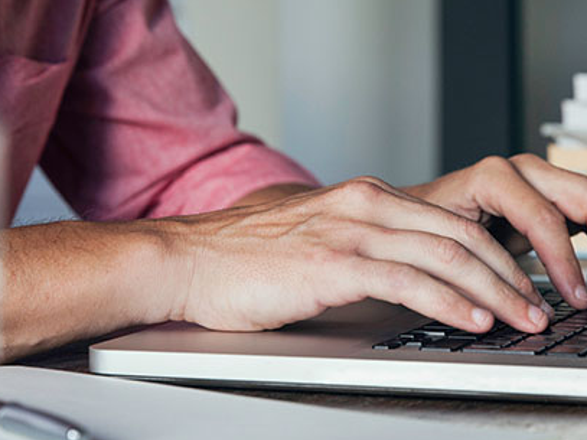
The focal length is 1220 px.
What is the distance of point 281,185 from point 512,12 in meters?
1.38

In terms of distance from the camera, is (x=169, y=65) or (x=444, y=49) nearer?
(x=169, y=65)

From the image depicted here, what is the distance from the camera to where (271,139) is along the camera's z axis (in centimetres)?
334

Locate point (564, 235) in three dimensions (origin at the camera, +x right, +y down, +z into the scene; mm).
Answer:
(172, 10, 766)

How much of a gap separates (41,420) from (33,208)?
2.73m

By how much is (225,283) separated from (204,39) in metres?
2.58

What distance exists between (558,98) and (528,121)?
0.12 metres

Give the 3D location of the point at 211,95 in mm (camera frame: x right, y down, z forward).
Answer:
(-94, -142, 1407)

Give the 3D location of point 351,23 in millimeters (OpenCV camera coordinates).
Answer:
(149, -506, 3150)

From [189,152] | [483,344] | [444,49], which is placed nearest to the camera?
[483,344]

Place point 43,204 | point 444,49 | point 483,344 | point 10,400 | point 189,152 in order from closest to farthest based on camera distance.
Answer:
1. point 10,400
2. point 483,344
3. point 189,152
4. point 444,49
5. point 43,204

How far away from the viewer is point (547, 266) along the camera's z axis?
0.76m

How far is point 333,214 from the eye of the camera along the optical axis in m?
0.73

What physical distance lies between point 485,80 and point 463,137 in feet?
0.45

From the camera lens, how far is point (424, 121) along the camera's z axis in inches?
127

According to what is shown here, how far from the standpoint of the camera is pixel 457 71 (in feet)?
8.51

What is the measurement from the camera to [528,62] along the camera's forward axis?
259cm

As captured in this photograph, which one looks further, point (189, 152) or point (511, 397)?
point (189, 152)

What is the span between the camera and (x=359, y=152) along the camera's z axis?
3.23 m

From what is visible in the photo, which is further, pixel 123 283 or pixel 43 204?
pixel 43 204

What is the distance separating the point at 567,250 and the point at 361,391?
0.25m

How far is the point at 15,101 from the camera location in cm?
123

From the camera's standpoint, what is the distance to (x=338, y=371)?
1.88ft
